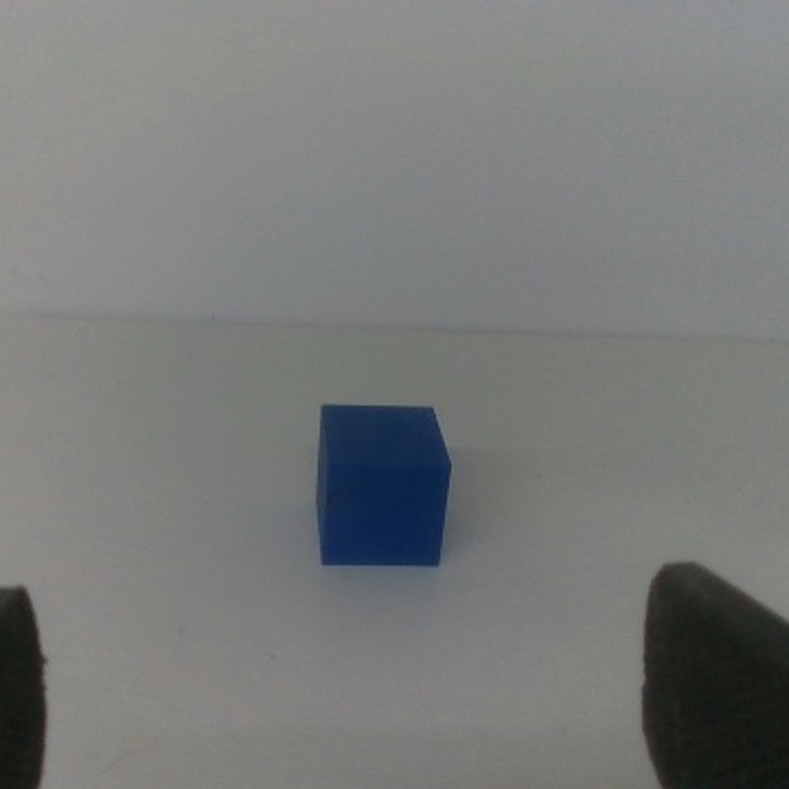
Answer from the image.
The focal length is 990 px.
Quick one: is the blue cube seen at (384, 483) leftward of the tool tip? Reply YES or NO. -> NO
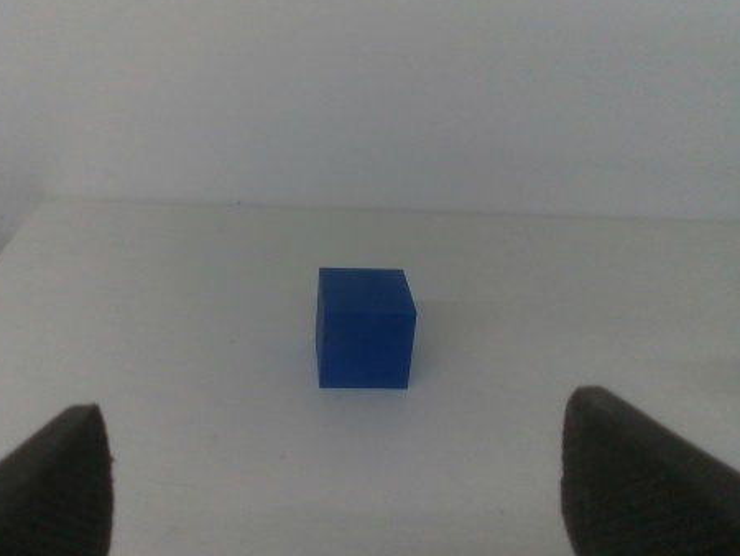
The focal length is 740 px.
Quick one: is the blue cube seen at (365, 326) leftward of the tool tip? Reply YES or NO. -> NO
